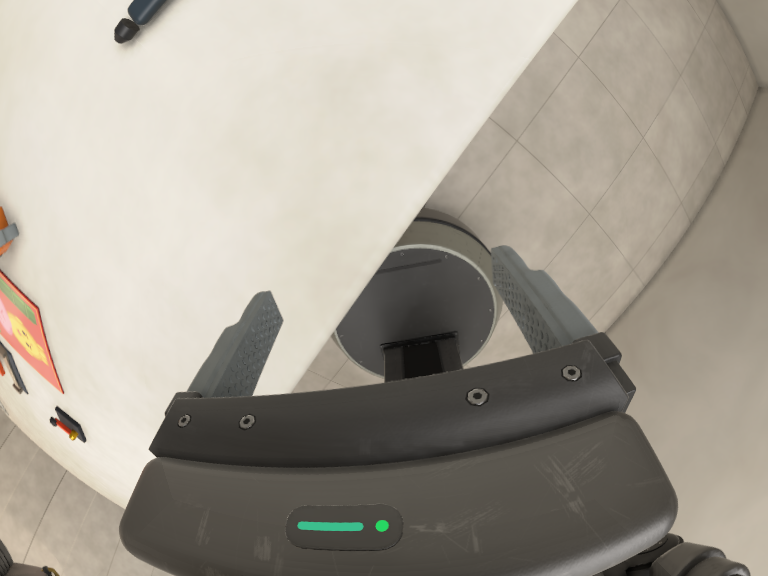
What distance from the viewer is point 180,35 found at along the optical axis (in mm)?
150

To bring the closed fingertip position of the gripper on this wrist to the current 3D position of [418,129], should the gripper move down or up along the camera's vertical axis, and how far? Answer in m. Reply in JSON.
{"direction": "up", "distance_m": 0.110}

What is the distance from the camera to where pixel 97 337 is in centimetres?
30.0

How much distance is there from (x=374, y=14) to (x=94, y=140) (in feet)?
0.903

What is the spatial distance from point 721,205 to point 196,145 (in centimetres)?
178.8

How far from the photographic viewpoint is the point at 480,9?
0.150 metres

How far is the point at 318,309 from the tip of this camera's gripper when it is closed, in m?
0.132

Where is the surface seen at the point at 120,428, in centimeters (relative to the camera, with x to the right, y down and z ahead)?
(-52.3, 27.9, 41.9)

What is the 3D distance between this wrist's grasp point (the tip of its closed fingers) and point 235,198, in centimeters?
15.1

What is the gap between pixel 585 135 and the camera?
815mm

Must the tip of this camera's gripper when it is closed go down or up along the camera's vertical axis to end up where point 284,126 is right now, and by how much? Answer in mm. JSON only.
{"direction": "up", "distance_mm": 115}

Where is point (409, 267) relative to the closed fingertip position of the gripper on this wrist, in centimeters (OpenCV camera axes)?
(6.6, -5.1, 63.2)

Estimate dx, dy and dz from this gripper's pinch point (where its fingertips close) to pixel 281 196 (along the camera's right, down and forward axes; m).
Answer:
(-0.076, -0.069, 0.069)

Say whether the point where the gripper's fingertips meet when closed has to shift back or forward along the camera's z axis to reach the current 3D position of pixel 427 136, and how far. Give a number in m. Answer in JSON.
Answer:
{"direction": "forward", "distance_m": 0.047}

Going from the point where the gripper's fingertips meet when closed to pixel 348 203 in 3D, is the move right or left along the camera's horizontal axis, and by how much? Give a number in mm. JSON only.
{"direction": "left", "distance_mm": 25}

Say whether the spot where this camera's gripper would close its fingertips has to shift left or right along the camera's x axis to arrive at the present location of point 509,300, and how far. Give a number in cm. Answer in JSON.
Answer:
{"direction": "right", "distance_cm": 5.5}

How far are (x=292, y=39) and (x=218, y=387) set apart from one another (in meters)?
0.219

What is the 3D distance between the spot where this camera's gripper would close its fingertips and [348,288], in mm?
111

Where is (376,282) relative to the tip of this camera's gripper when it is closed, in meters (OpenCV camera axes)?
(-0.018, -0.013, 0.655)

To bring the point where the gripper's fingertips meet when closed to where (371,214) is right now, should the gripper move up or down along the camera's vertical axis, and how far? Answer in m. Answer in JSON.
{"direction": "up", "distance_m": 0.054}
